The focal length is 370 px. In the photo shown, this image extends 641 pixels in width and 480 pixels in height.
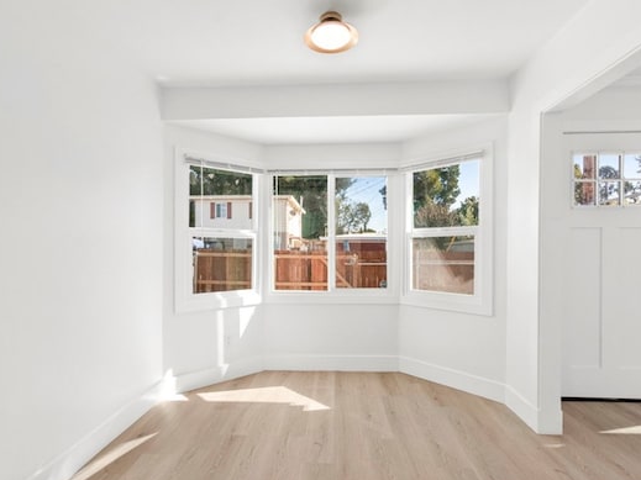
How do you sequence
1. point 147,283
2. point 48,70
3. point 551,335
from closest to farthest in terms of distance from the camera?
point 48,70
point 551,335
point 147,283

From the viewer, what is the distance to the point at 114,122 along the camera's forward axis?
7.91ft

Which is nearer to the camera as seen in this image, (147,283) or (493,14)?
(493,14)

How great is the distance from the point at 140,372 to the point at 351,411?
1555 mm

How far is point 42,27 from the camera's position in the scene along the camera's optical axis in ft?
6.07

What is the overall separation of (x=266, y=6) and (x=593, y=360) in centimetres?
338

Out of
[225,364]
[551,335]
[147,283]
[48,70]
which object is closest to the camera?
[48,70]

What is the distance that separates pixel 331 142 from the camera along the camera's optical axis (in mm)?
3591

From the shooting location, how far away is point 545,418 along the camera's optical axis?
7.69 ft

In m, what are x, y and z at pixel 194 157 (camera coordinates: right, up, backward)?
(-1.09, 0.71, -3.22)

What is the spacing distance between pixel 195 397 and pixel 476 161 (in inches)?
120

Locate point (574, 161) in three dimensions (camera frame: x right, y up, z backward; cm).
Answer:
(201, 62, -287)

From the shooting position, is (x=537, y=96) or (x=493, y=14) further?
(x=537, y=96)

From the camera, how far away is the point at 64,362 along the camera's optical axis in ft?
6.37

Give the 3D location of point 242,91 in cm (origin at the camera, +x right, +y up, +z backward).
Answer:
(-62, 118, -297)

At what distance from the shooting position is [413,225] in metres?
3.59

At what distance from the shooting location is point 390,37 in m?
2.25

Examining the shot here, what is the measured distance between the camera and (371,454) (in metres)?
2.11

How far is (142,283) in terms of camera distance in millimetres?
2703

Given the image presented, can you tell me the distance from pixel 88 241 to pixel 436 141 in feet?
9.22

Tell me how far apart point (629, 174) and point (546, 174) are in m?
1.03

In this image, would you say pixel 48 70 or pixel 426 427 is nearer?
pixel 48 70

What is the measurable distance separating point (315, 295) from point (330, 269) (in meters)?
0.30
